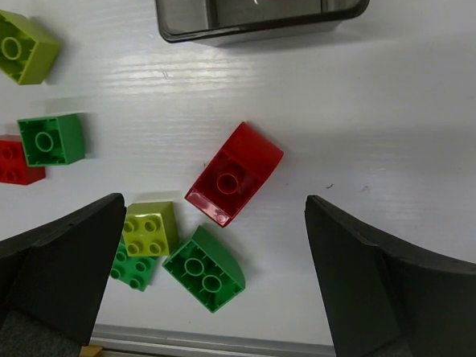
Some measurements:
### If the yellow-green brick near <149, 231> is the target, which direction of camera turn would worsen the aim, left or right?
right

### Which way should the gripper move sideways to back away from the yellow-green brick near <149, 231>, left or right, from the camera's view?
right

